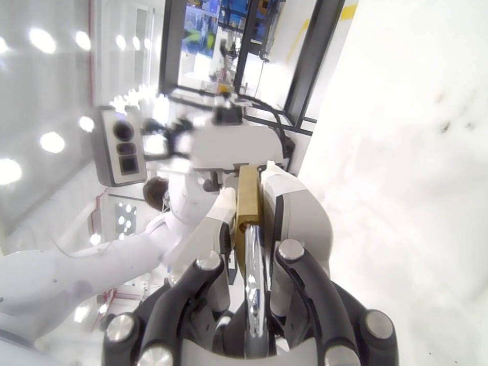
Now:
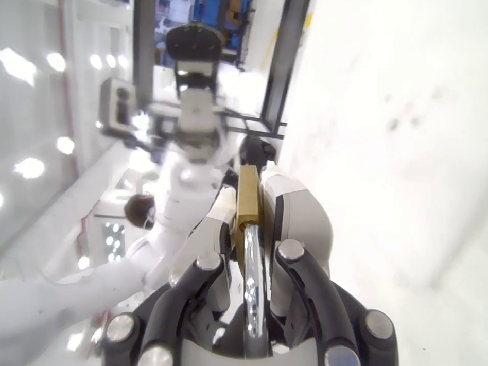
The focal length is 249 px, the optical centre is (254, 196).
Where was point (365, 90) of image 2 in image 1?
[413, 89]
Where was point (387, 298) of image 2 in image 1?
[420, 306]
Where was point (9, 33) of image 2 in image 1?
[37, 8]
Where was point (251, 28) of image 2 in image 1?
[280, 17]
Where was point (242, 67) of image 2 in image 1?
[266, 57]
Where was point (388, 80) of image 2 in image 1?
[442, 81]
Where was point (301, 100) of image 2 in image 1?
[336, 95]
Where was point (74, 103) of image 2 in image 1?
[97, 82]
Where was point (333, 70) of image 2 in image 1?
[377, 66]
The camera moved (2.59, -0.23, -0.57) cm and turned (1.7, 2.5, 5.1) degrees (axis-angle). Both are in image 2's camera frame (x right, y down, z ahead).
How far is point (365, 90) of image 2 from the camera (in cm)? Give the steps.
In image 1: (413, 89)
Lens distortion: too large to triangulate
Depth by eye ≈ 28.6 cm
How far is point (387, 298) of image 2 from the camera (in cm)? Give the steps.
In image 1: (420, 306)
Lens distortion: too large to triangulate
Depth by eye ≈ 23.2 cm
